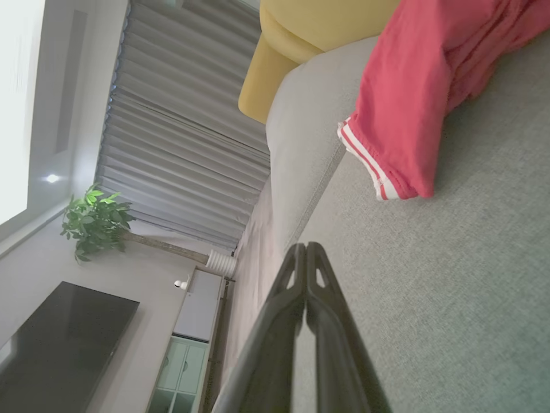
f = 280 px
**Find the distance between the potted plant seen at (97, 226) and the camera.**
329.7 cm

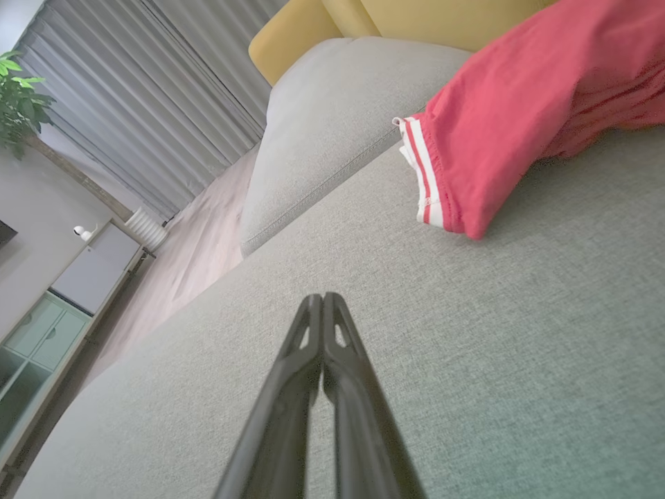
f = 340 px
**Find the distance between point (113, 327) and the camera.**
230.7 cm

